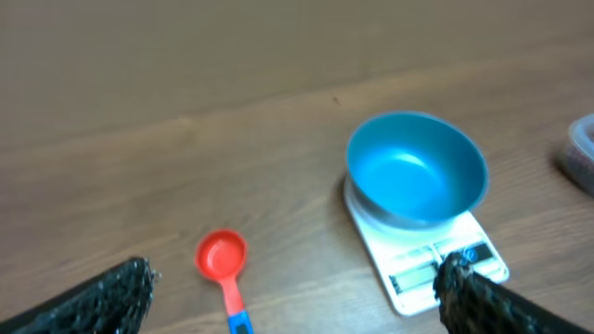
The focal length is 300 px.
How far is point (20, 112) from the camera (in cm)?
48.9
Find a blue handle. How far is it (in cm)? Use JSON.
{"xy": [242, 319], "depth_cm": 34.2}
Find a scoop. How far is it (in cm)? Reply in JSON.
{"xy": [221, 250], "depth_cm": 39.6}
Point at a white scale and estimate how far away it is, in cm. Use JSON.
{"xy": [409, 251], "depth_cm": 38.1}
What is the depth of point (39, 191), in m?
0.478
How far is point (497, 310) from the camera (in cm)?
6.9
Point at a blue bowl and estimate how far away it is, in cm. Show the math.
Pixel: (415, 161)
Edges: (399, 113), (435, 223)
Size in the image = sqrt((435 - 399)**2 + (223 - 113)**2) = 116 px
True size ~ 15.4 cm
Distance from the camera = focal length * true size / size in the image = 300 * 15.4 / 116 = 39.8 cm
